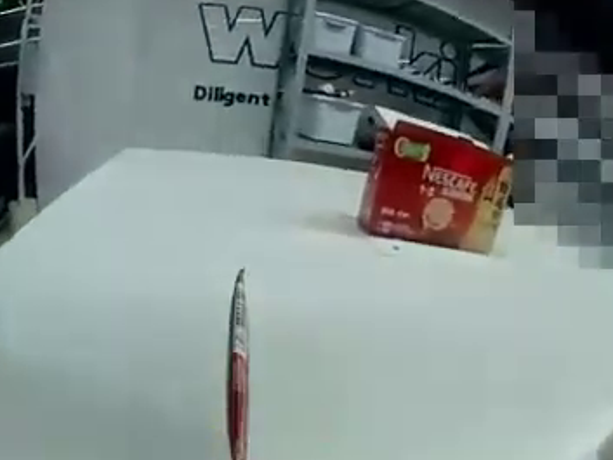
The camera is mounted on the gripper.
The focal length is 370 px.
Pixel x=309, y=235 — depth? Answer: 481 millimetres
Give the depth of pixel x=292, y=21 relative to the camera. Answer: 2340 millimetres
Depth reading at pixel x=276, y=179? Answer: 770 millimetres
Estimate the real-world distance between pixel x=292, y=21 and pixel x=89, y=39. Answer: 1378 millimetres
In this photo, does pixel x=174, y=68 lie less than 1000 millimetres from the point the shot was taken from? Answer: no
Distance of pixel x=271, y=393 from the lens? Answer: 208 millimetres
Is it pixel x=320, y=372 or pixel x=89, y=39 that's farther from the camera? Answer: pixel x=89, y=39
